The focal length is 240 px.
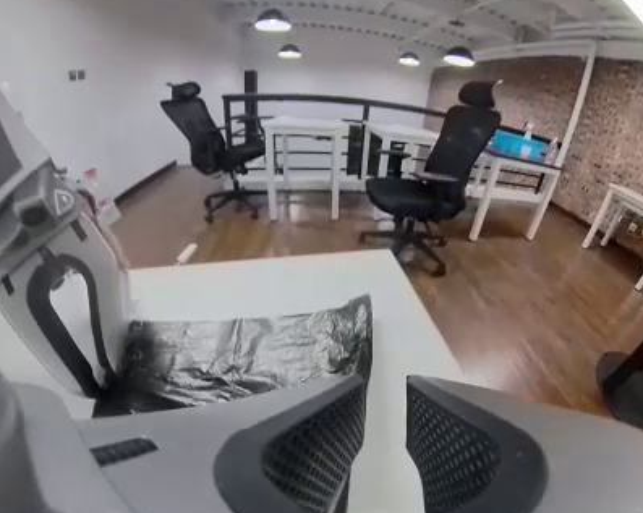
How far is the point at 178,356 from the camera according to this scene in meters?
0.191

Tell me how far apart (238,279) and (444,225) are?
217.5 cm

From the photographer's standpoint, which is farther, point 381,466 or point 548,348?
point 548,348

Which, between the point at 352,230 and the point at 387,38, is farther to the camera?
the point at 387,38

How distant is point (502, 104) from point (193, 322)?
5437mm

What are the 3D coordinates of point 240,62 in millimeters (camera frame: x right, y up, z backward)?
(-2130, 4403, -4889)

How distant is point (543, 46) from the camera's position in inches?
79.26

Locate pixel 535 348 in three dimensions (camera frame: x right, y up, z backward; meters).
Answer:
(1.073, -0.507, -0.906)

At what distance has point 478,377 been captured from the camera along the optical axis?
0.860 metres

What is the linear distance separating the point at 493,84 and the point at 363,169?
5.443ft

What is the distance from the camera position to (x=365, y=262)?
290 mm

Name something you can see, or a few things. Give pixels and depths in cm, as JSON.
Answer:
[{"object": "bag", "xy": [250, 353], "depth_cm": 19.3}]

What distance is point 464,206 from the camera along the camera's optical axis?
124.7 cm

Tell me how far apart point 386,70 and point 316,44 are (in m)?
1.790

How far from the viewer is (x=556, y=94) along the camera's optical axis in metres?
2.121

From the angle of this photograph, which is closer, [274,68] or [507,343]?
[507,343]

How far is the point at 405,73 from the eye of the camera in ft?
16.381

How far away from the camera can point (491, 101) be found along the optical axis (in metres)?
0.992
